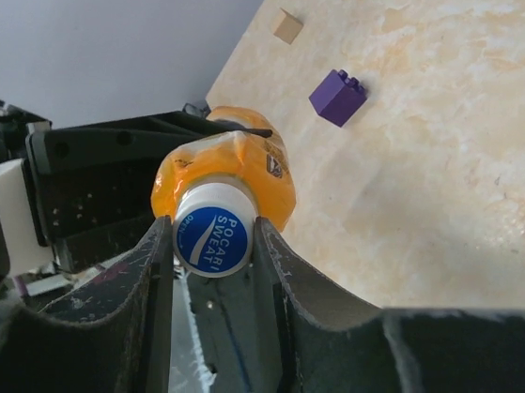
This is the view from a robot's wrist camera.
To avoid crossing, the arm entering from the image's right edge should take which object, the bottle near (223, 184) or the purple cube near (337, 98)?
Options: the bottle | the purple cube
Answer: the purple cube
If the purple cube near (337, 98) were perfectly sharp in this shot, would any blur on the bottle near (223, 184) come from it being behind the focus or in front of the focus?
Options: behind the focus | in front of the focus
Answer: in front of the focus
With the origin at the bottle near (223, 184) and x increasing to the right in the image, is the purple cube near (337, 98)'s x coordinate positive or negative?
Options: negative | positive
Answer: positive
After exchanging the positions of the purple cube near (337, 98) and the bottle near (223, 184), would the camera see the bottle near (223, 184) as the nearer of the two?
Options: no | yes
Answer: no
